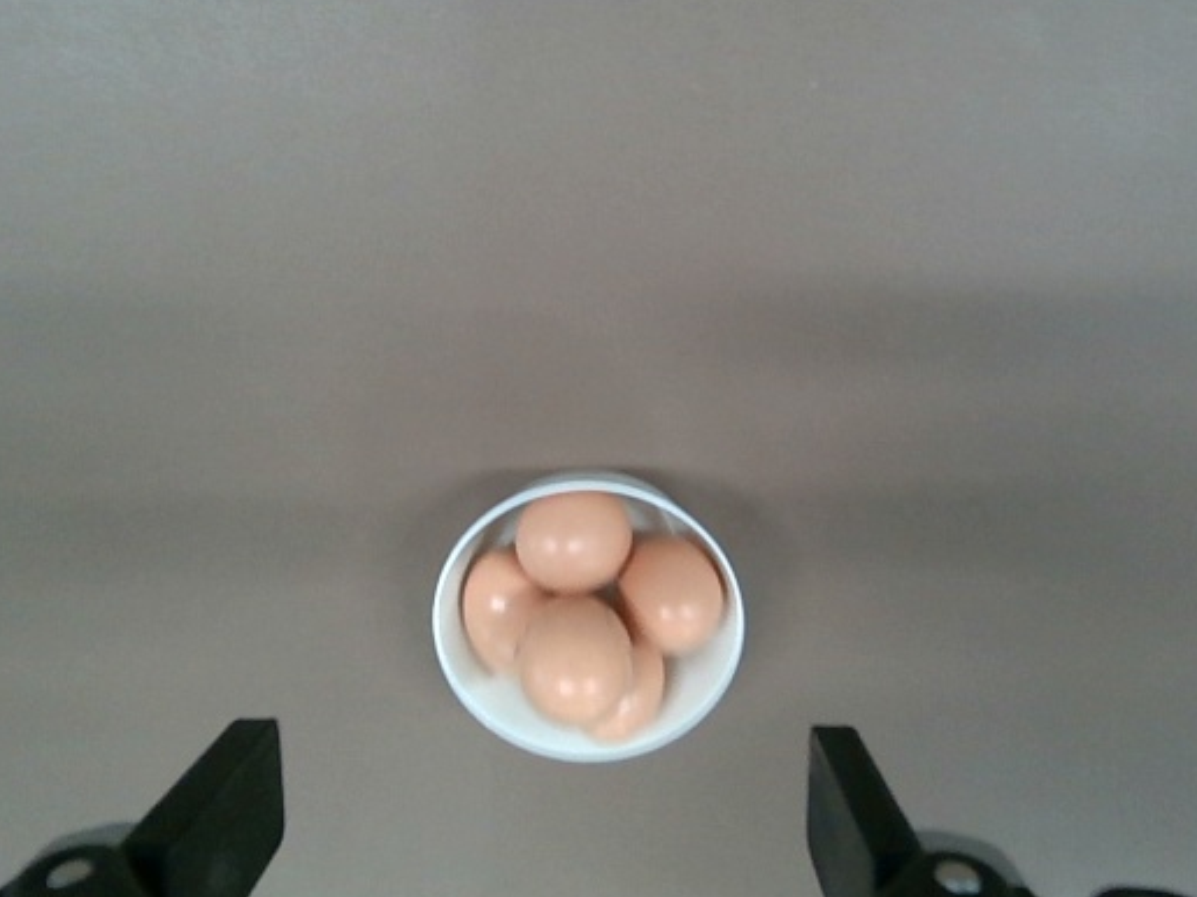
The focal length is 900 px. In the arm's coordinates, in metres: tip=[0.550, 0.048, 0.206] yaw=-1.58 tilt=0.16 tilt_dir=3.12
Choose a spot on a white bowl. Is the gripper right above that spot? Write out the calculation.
White bowl: at (703, 675)
Going straight down, the gripper lands at: (581, 425)
Error right in the picture ≈ 0.048 m
Error up in the picture ≈ -0.094 m
Picture right, in the arm's axes = (cos(yaw), sin(yaw)) = (cos(-1.58), sin(-1.58)) = (-0.009, -1.000)
Picture up, in the arm's axes = (-sin(yaw), cos(yaw)) = (1.000, -0.009)
Move = error right × picture right + error up × picture up = 0.048 × (-0.009, -1.000) + (-0.094) × (1.000, -0.009) = (-0.094, -0.047) m
Target = tip + move = (0.550, 0.048) + (-0.094, -0.047) = (0.456, 0.001) m
Distance to move = √((-0.094)² + (-0.047)²) = 0.105 m
Lined up (within 0.02 m)? 0.105 ≥ 0.02, so no
